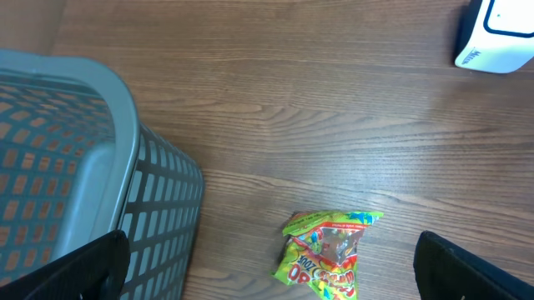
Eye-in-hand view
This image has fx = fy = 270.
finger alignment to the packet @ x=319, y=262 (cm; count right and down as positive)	[+7.3, +23.9]
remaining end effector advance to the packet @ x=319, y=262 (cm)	20.5
